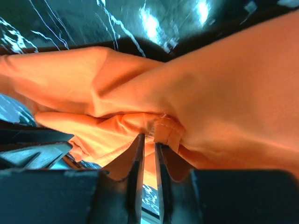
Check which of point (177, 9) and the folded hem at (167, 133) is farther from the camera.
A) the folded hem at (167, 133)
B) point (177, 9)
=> A
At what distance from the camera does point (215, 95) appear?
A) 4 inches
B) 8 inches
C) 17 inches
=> A
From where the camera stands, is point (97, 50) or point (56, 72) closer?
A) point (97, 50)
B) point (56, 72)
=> A
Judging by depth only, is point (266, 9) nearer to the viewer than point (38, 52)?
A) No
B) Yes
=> B
